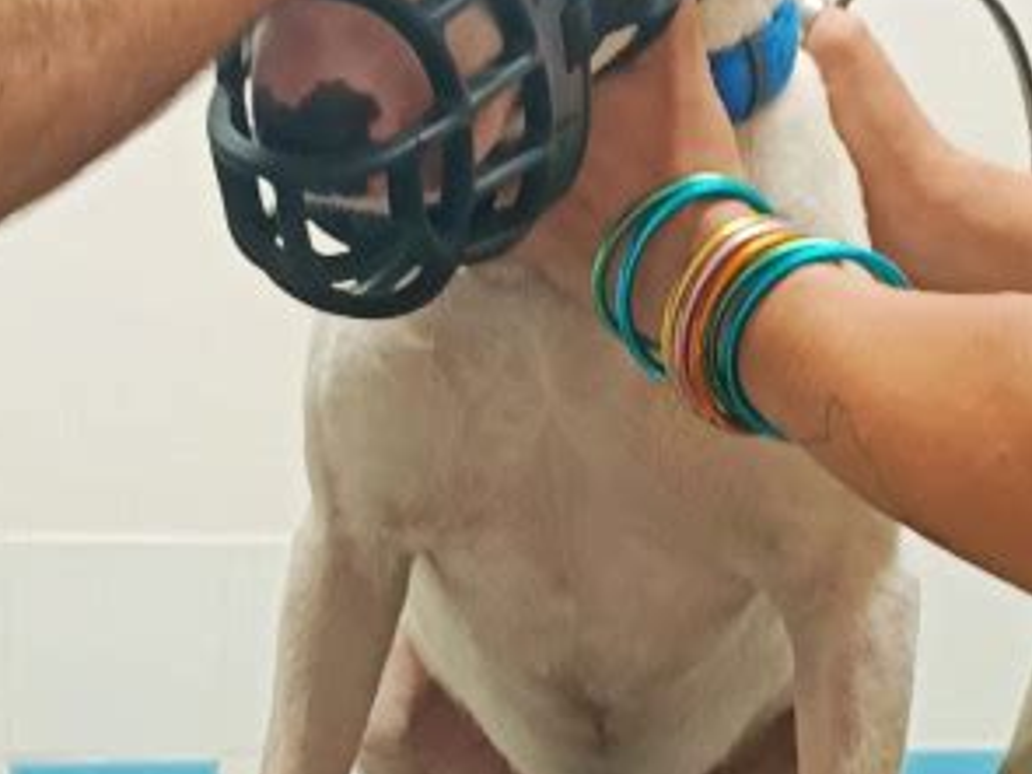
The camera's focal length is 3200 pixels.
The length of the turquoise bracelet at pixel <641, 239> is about 7 centimeters.
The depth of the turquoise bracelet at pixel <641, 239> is 114 centimeters.
